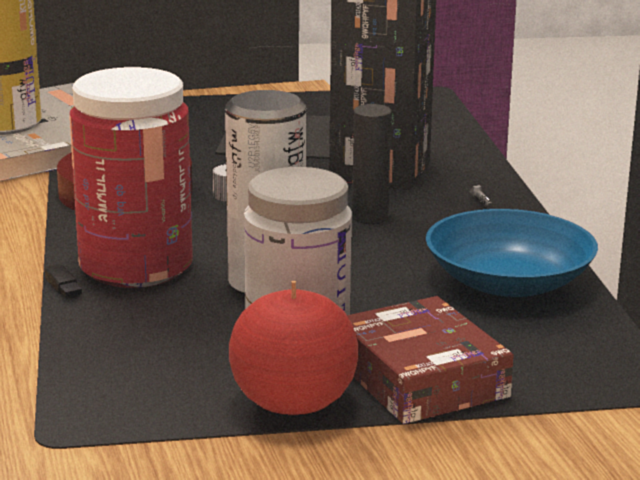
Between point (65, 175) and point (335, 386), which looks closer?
point (335, 386)

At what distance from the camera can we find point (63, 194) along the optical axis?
3.718 feet

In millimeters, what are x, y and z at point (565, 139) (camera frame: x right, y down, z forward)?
(600, -246, 3543)

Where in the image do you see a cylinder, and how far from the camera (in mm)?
(371, 163), 1085 mm

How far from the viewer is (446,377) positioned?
83.3 centimetres

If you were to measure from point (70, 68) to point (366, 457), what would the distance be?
32.61 inches

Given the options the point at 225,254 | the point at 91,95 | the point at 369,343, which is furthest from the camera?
the point at 225,254

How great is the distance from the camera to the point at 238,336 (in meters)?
0.821

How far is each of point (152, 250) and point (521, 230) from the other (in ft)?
0.881

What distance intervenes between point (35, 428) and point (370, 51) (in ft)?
1.475

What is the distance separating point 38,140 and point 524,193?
0.407 metres

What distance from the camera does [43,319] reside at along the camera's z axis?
952mm

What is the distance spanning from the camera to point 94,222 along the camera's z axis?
38.58 inches

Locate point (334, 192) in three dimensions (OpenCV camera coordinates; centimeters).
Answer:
(0.9, -2.9, 88.9)

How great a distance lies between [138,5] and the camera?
1513 millimetres

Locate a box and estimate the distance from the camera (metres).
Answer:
(428, 360), 0.840 metres

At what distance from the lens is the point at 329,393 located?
32.19 inches

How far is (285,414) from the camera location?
0.841m

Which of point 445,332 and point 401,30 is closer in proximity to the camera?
point 445,332
